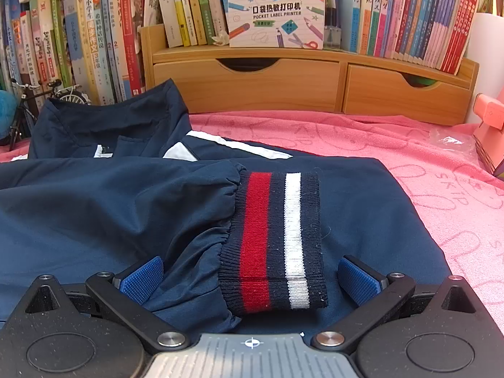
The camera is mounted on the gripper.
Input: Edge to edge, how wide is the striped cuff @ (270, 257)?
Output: 4.7 centimeters or so.
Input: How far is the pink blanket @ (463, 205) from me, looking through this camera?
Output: It's 19.9 centimeters away.
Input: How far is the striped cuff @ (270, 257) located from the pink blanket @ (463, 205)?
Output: It comes to 20.6 centimeters.
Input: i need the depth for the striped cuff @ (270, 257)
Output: Somewhere near 12.4 centimeters.
